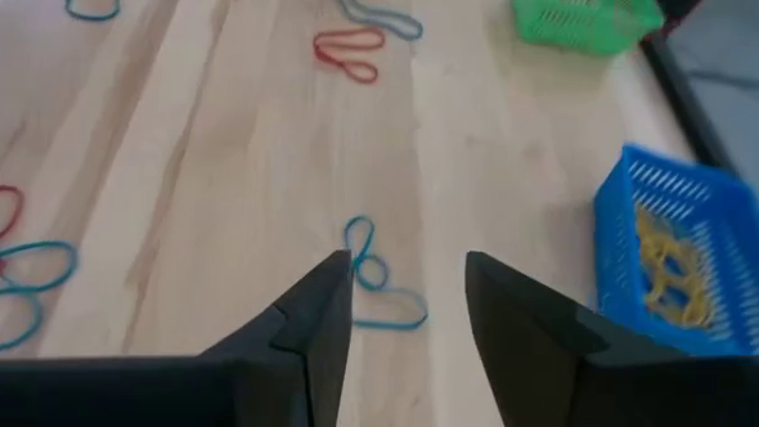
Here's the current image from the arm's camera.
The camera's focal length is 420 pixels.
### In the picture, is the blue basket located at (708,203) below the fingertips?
no

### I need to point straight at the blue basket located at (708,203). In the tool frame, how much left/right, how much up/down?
right by 27.9 cm and down by 7.3 cm

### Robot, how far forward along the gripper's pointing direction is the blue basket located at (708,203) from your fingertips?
23.2 cm

